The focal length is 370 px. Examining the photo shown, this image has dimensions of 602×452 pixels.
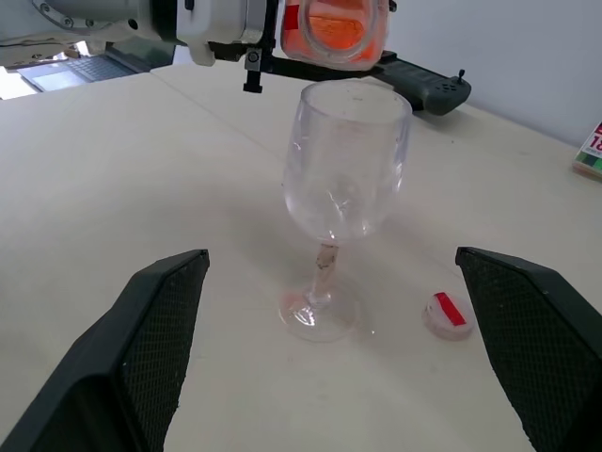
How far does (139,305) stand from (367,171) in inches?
5.52

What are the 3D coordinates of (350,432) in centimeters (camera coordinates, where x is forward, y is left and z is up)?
(22.5, -3.3, -12.6)

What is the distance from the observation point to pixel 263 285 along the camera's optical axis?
0.311m

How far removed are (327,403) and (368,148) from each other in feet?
0.540

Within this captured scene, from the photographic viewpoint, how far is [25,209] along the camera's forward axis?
0.363m

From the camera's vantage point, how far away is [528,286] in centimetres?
7.4

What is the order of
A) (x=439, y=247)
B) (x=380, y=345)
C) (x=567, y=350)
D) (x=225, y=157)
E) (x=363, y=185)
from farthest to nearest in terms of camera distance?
(x=225, y=157)
(x=439, y=247)
(x=380, y=345)
(x=363, y=185)
(x=567, y=350)

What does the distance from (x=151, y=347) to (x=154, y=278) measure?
1.5 cm

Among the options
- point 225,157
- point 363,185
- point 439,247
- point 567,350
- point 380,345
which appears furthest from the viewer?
point 225,157

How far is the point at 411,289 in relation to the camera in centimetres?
31.8

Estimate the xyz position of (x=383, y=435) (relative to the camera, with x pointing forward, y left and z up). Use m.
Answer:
(0.225, -0.053, -0.128)

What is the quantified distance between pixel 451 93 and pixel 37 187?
54.2cm

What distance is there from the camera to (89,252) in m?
0.325

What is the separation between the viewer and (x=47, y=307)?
0.917 ft

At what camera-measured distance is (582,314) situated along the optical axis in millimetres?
66

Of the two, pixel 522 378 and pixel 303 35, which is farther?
pixel 303 35

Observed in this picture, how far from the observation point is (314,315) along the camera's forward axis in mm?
291

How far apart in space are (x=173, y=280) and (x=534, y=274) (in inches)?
2.99

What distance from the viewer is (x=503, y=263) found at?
84 millimetres

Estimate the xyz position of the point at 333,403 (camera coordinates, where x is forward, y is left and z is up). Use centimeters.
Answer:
(23.9, -2.4, -11.5)

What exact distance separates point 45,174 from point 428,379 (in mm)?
436

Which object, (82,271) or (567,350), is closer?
(567,350)

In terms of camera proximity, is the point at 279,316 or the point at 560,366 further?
the point at 279,316
